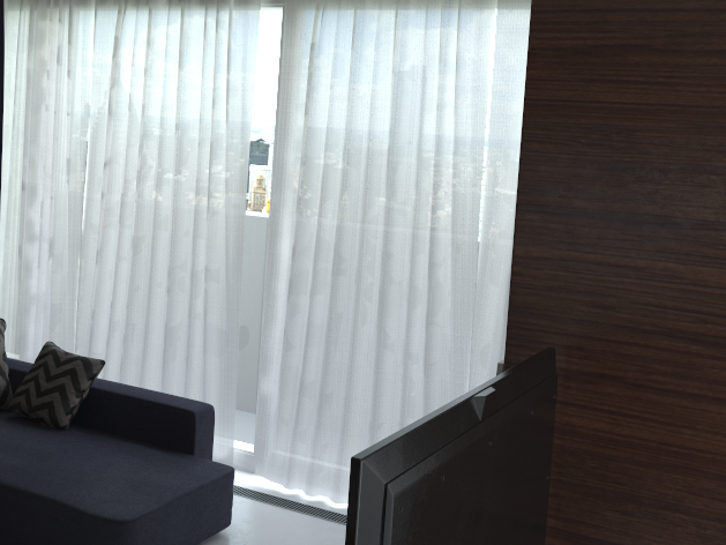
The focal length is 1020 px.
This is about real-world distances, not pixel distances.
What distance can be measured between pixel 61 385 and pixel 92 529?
3.68 ft

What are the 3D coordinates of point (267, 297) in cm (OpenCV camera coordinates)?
(-49, 13, 526)

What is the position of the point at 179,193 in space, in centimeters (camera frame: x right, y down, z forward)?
(-100, -43, 548)

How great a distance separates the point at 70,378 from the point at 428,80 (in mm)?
2260

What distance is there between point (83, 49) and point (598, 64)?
3739 mm

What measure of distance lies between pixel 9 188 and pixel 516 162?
3.13 m

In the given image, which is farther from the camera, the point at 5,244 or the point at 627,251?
the point at 5,244

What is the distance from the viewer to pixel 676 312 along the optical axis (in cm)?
278

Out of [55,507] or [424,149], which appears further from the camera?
[424,149]

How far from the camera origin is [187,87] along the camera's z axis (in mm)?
5413

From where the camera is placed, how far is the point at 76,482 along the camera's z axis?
4.27m

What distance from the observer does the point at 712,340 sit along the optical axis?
2.75 m

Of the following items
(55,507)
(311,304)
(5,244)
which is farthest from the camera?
(5,244)

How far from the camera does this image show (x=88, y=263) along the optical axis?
5.84 m

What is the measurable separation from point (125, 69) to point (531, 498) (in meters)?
3.84

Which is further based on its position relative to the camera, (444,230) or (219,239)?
(219,239)

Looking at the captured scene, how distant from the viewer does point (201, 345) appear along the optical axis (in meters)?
5.57

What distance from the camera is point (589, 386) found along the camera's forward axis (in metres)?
2.90

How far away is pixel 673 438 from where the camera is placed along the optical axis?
111 inches

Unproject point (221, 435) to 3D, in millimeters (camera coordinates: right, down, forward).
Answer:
(-765, 872, 5532)

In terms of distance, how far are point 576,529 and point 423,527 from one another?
3.77 ft

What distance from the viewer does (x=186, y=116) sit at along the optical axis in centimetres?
544

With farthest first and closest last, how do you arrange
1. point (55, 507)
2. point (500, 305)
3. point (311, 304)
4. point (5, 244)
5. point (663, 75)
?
point (5, 244), point (311, 304), point (500, 305), point (55, 507), point (663, 75)
